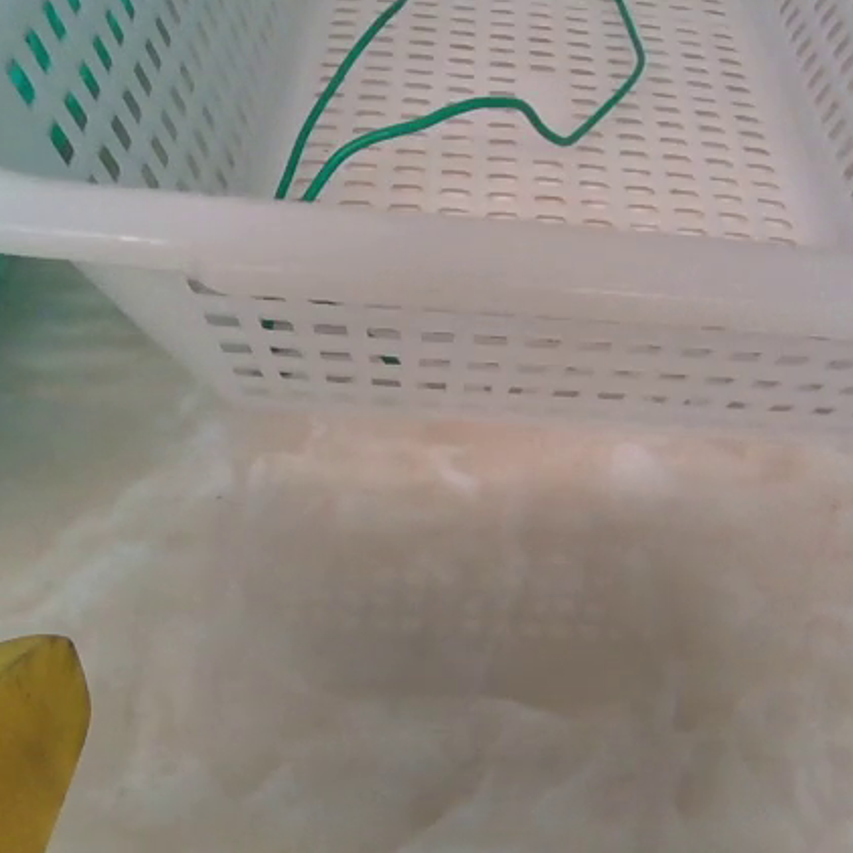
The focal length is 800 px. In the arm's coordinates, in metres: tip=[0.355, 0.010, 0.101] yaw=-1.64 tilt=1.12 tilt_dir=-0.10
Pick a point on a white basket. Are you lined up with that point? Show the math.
White basket: pixel (845, 215)
Going straight down, the gripper lands at: (445, 813)
Gap right in the picture ≈ 0.136 m
Gap up in the picture ≈ 0.185 m
Picture right, in the arm's axes = (cos(yaw), sin(yaw)) = (cos(-1.64), sin(-1.64)) = (-0.069, -0.998)
Picture up, in the arm's axes = (-sin(yaw), cos(yaw)) = (0.998, -0.069)
Move = gap right × picture right + gap up × picture up = 0.136 × (-0.069, -0.998) + 0.185 × (0.998, -0.069) = (0.175, -0.148) m
Target = tip + move = (0.355, 0.010) + (0.175, -0.148) = (0.530, -0.138) m
Length of the move = √(0.175² + (-0.148)²) = 0.229 m
Lined up (within 0.02 m)? 0.229 ≥ 0.02, so no
